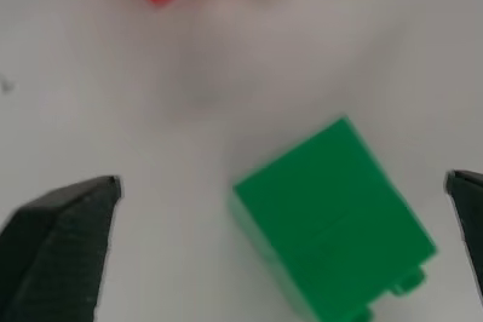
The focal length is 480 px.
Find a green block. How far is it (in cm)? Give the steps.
Pixel: (334, 225)
Edges: (283, 153), (378, 296)
Apparent size = √((378 - 283)² + (296 - 153)²) = 172 px
True size ≈ 4.0 cm
Distance = focal length · true size / apparent size = 480 · 4.0 / 172 = 11.2 cm
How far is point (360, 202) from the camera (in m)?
0.115
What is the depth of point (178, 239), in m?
0.134
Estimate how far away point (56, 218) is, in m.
0.073
